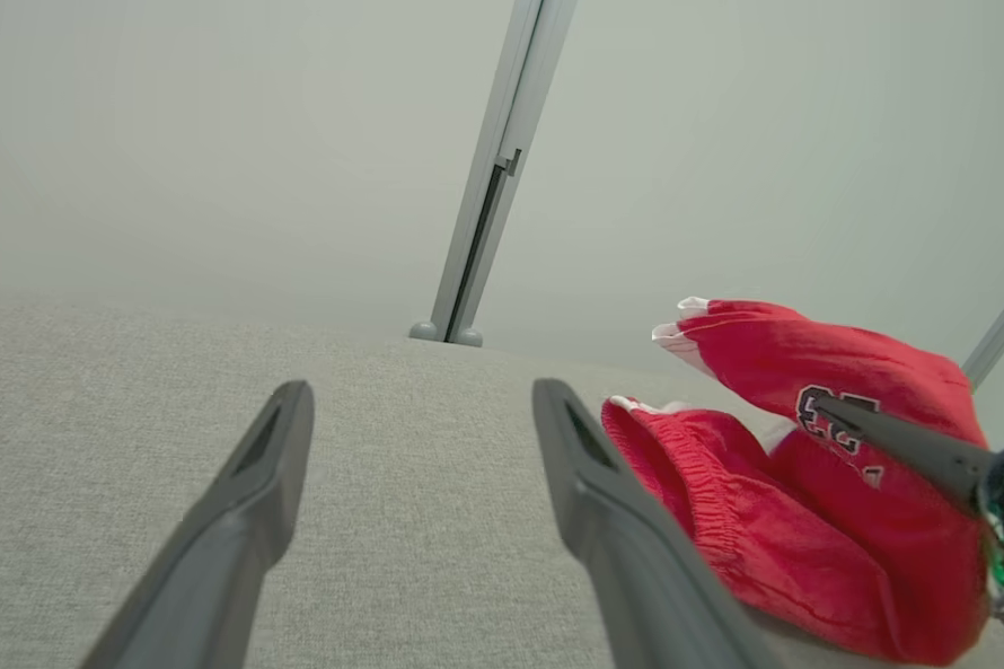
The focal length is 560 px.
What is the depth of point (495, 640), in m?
0.225
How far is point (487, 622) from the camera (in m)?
0.232
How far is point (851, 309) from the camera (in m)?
0.913
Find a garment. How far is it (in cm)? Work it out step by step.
Location: (838, 544)
Edge pixels: (759, 609), (862, 330)
Apparent size = sqrt((862 - 759)**2 + (609 - 330)**2) = 297 px
Real size ~ 14.2 cm
Depth = focal length * real size / apparent size = 560 * 14.2 / 297 = 26.8 cm
